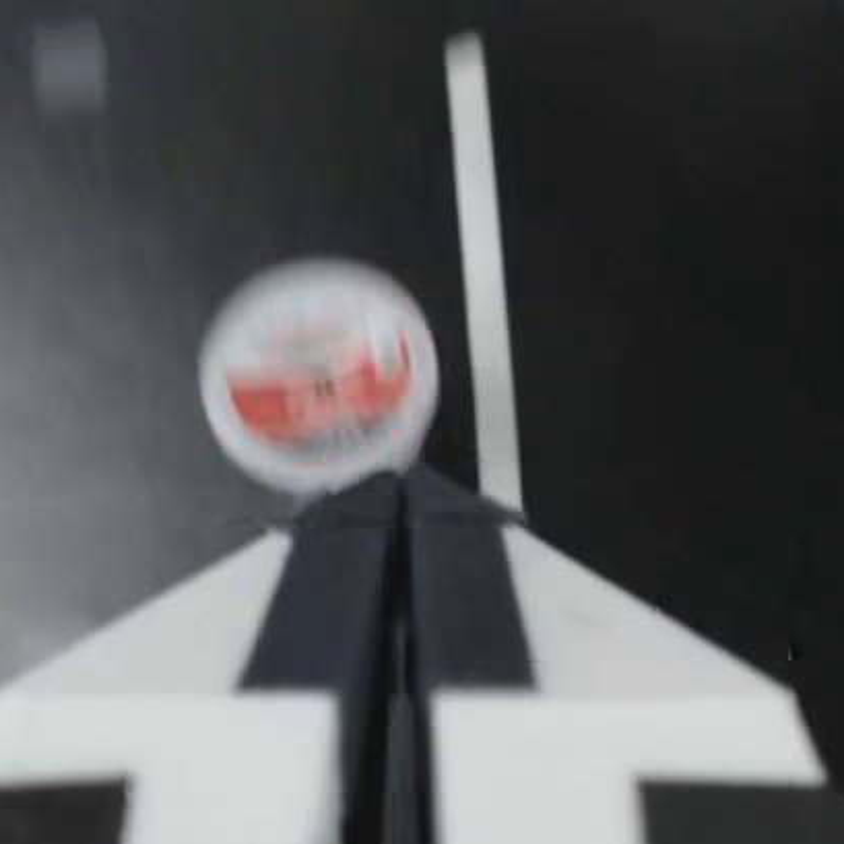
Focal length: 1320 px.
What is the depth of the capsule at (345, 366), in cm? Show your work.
Physical span ≈ 5.4 cm
Edge pixels: (204, 412), (432, 338)
Span in pixels = sqrt((432 - 204)^2 + (412 - 338)^2) = 240 px
Distance = focal length * physical span / span in pixels = 1320 * 5.4 / 240 = 29.7 cm
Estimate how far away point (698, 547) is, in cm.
30.1
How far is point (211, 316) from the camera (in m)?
0.332
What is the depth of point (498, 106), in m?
0.343
